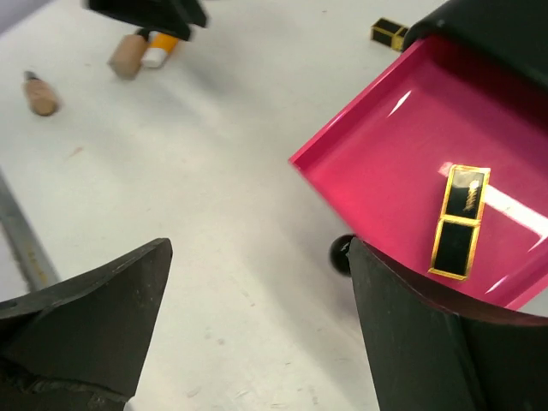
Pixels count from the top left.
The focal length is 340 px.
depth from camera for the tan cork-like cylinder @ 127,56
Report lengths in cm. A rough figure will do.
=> about 53 centimeters
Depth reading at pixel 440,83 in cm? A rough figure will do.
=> about 25 centimeters
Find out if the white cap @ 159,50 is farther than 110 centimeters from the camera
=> no
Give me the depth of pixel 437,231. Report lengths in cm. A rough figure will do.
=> about 22 centimeters
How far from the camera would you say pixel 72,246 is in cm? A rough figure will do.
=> about 43 centimeters
